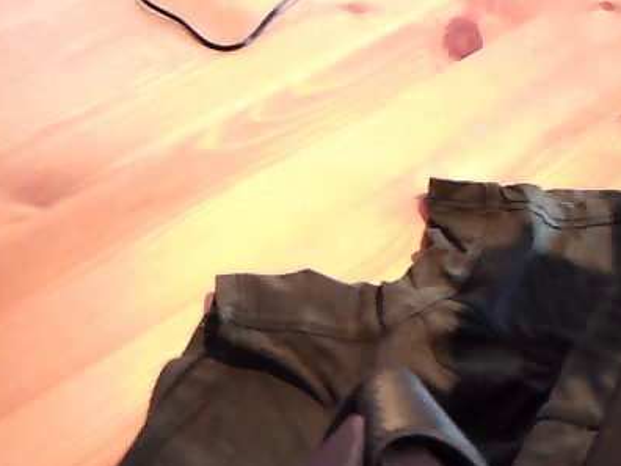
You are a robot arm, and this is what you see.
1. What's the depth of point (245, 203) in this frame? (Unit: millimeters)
391
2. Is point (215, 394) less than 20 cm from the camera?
No.
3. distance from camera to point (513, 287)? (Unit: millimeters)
349
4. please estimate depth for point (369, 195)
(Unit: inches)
15.5
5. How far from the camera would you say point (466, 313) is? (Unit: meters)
0.335
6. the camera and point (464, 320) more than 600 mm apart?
No.
